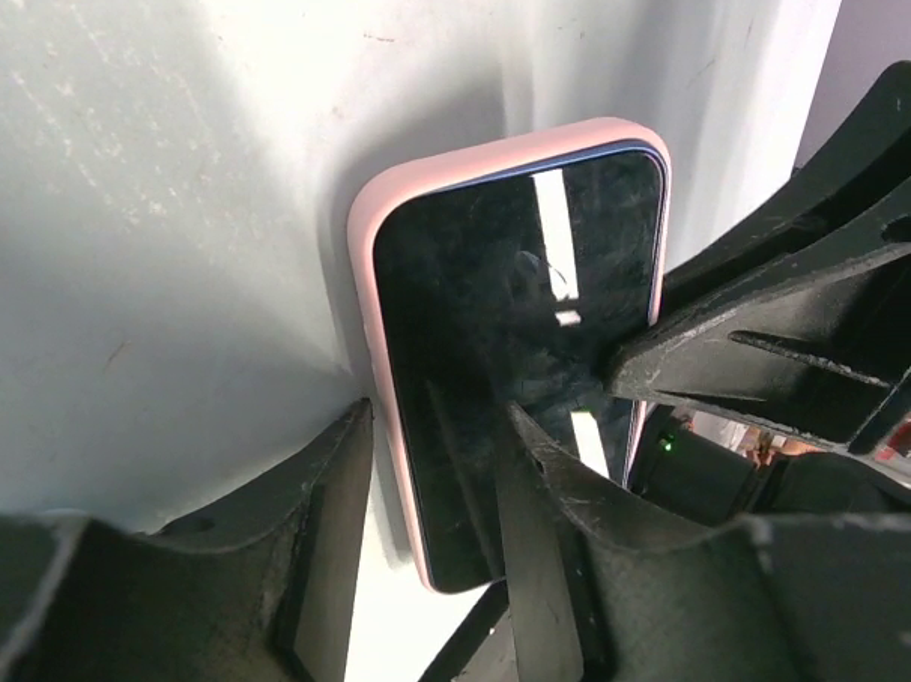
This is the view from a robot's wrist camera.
remaining end effector advance to the pink phone case at (418,178) = 1.6 centimetres.
